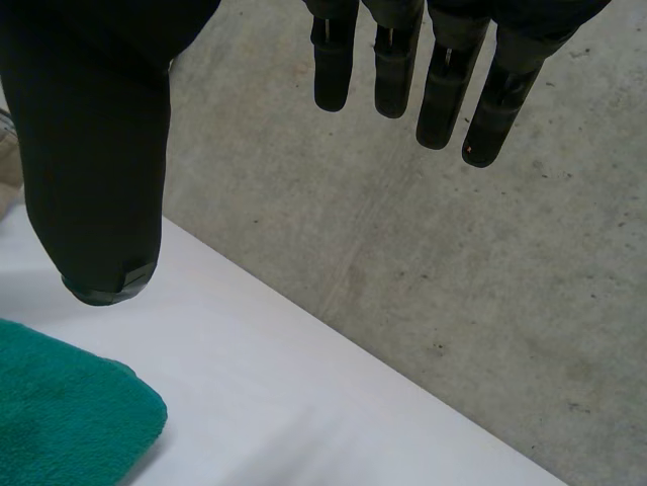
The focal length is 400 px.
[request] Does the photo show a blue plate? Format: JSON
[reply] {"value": false}
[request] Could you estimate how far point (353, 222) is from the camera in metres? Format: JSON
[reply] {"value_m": 0.724}
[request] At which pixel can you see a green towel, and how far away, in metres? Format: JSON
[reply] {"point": [71, 415], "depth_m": 0.263}
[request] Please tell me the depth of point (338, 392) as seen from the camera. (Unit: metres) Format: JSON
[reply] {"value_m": 0.531}
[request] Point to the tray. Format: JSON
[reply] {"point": null}
